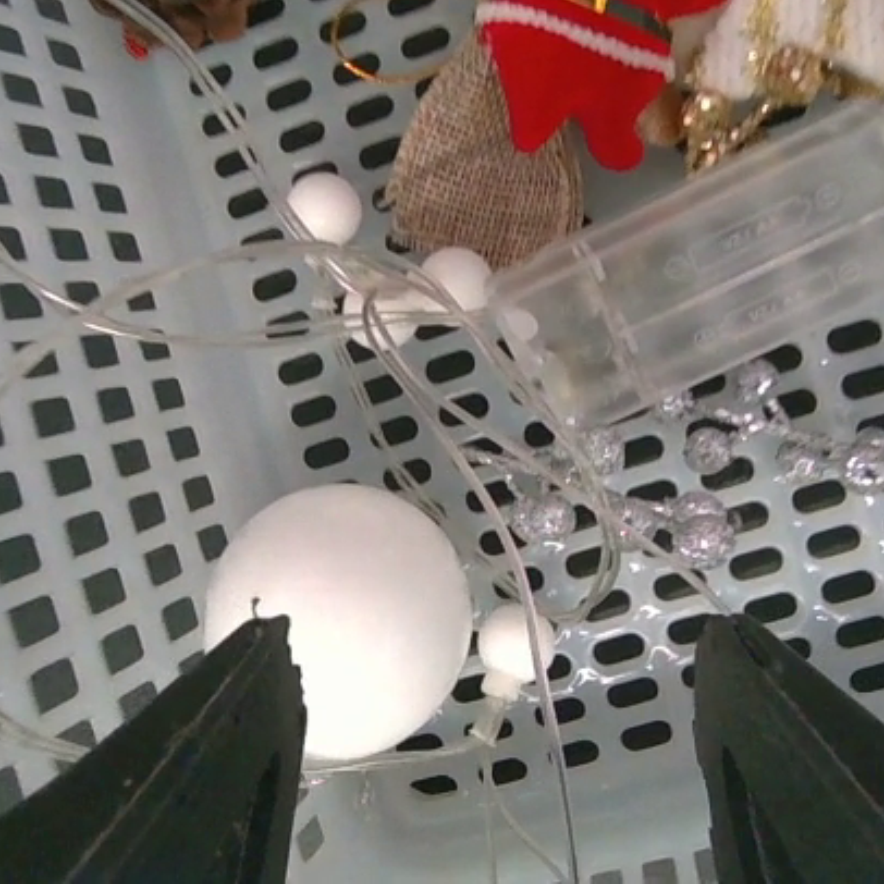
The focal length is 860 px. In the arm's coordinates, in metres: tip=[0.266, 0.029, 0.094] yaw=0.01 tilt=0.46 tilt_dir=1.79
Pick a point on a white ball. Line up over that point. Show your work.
White ball: pixel (342, 615)
Spot straight below the gripper: (539, 523)
Offset right in the image ≈ -0.030 m
Offset up in the image ≈ -0.008 m
Image right, in the arm's axes = (cos(yaw), sin(yaw)) = (cos(0.01), sin(0.01)) = (1.000, 0.010)
Image up, in the arm's axes = (-sin(yaw), cos(yaw)) = (-0.010, 1.000)
Move = offset right × image right + offset up × image up = -0.030 × (1.000, 0.010) + (-0.008) × (-0.010, 1.000) = (-0.030, -0.008) m
Goal = tip + move = (0.266, 0.029) + (-0.030, -0.008) = (0.236, 0.021) m
Length of the move = √((-0.030)² + (-0.008)²) = 0.031 m
Already lined up (within 0.02 m)? 0.031 ≥ 0.02, so no
